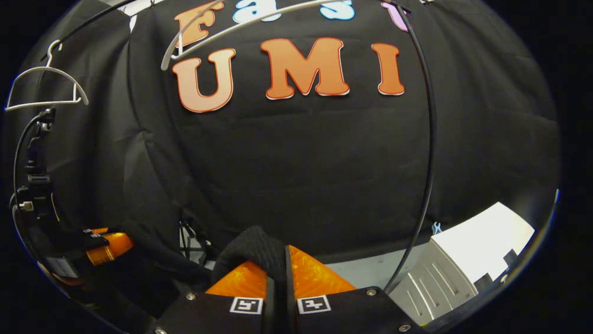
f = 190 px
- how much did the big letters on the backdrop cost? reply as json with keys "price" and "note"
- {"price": null, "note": "can't tell the price from a photo"}
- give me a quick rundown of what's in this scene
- a wide fisheye view shows a dark cloth backdrop with colourful letters on it, the lower row reading "umi". a gripper with orange fingers and small black-and-white markers pokes in at the bottom, holding something dark and knitted-looking. there are pale hangers at the upper left and a white and grey object at the lower right.
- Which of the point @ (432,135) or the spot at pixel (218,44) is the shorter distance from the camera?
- the point @ (432,135)
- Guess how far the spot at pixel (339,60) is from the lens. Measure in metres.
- 0.711 meters
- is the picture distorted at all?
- yes, it has a strong fisheye curve with black, rounded edges.
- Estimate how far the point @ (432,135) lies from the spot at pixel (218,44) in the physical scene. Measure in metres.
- 0.918 meters
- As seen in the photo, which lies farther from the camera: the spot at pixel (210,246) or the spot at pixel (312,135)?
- the spot at pixel (210,246)
